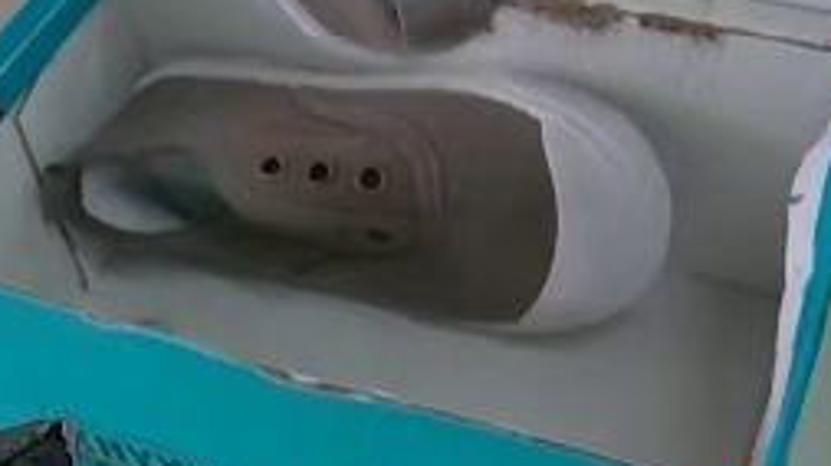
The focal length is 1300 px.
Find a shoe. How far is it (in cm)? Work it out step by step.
Position in the image: (454, 198)
Endpoints: (91, 143), (667, 226)
Span in the image = √((667 - 91)² + (226 - 143)²) = 582 px
Real span ≈ 14.7 cm
Distance = focal length · real span / span in the image = 1300 · 14.7 / 582 = 32.8 cm
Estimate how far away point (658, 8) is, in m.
0.380
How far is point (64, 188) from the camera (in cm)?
34.8
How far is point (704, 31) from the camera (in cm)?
30.1
